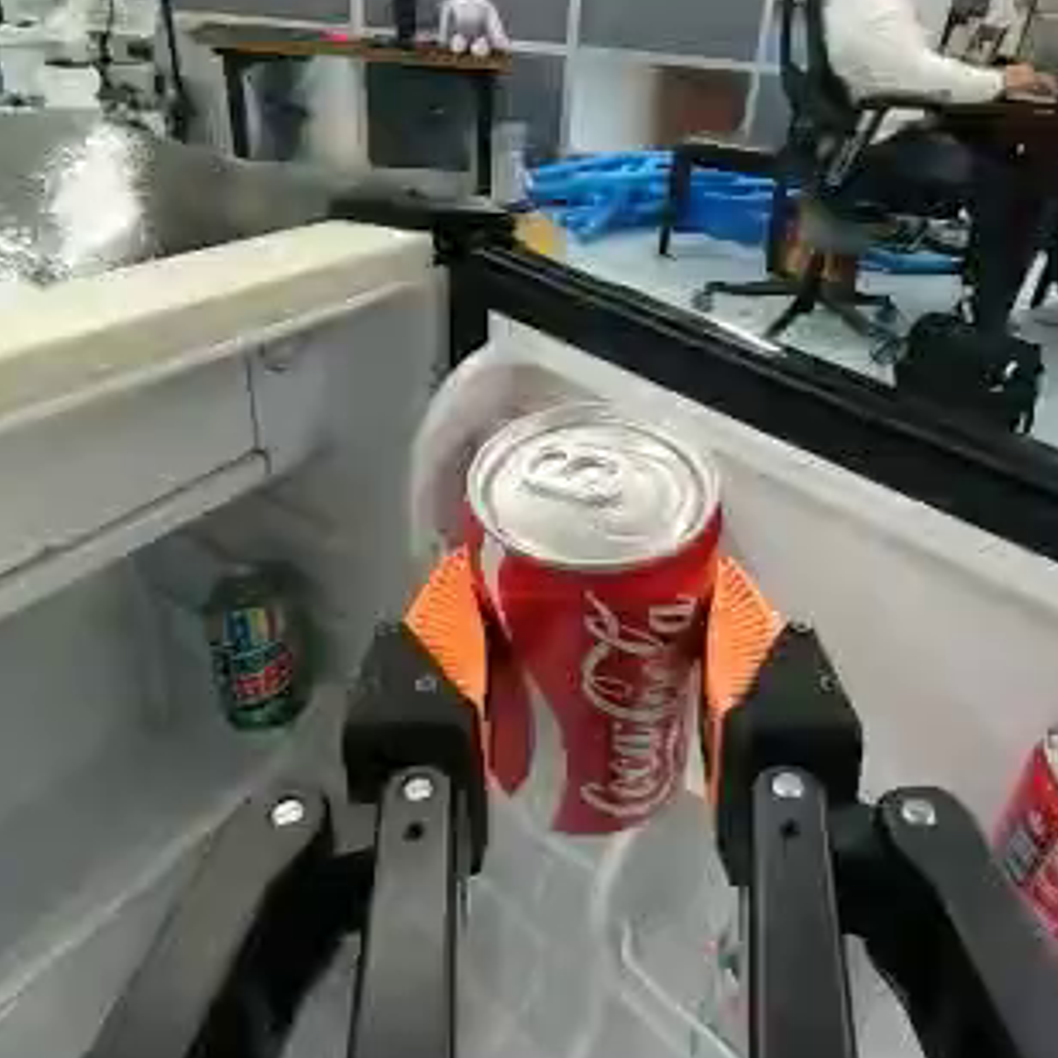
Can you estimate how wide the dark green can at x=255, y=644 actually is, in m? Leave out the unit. 0.074
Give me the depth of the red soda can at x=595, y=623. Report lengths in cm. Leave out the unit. 16.9
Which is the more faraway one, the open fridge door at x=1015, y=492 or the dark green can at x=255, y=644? dark green can
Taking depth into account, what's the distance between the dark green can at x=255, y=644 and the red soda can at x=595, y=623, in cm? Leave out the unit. 48.9
